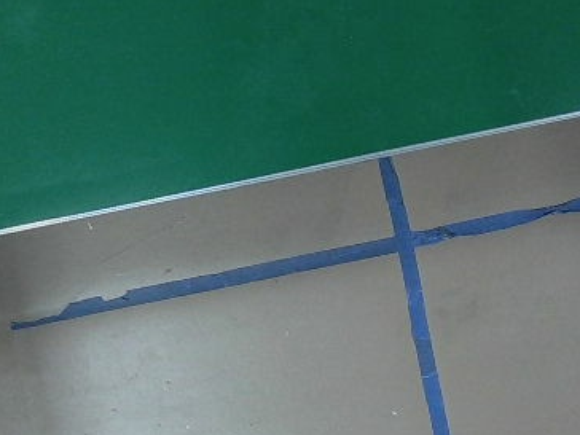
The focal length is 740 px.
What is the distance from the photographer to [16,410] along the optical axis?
0.469 m

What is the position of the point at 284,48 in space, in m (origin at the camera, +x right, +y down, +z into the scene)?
(-0.003, -0.087, 0.389)

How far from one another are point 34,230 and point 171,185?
13.0 cm

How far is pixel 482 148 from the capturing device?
1.492 feet

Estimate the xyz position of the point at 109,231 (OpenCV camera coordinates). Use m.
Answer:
(-0.112, 0.009, 0.468)

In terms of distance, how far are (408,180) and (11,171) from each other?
8.93 inches

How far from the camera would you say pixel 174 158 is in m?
0.390

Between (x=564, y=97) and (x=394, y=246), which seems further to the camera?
(x=394, y=246)

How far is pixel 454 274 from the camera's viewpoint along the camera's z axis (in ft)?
1.491

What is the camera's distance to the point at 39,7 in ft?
1.302

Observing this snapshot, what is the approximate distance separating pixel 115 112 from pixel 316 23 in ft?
0.374

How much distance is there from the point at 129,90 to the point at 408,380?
238mm

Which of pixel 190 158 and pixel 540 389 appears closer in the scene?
pixel 190 158

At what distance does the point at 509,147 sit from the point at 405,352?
0.470ft

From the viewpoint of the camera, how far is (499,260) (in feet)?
1.486

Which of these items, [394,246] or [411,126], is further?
[394,246]

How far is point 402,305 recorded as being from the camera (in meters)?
0.456

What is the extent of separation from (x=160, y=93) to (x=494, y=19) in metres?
0.177

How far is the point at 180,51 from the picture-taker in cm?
39.2

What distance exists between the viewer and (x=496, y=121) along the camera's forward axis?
0.379m

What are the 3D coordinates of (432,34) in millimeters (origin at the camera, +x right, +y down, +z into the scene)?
(74, -94, 383)
